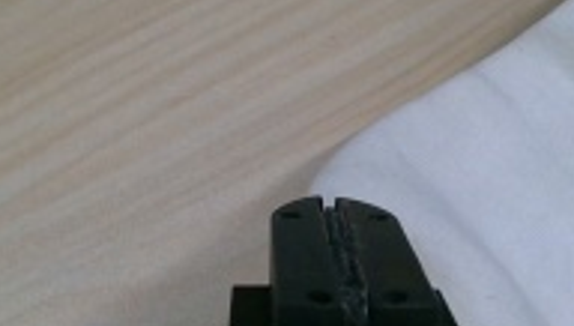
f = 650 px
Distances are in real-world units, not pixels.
Measure the straight-line distance from point (288, 46) to point (4, 100). Tell me briefly.
I get 0.074 m.
Measure the straight-line distance from point (204, 7) to point (10, 234). Tell me briefly.
I get 0.082 m.
Measure the straight-line distance from point (46, 94) to point (443, 180). Tell me briefly.
I get 0.098 m.
Please verify whether the lens is less than 0.08 m from point (4, 100). True or false?
False
How far away does point (443, 180) sit from the point where this was shot? Tell me briefly.
0.154 m or so.
whether point (204, 7) is farther from the viewer than point (10, 234)
True or false?
True
What depth would a depth sensor at the camera report for point (264, 67)? Tell me briefly.
Around 0.173 m.
Guess how far point (288, 46) is from the lens. Tell me briefly.
Roughly 0.178 m.
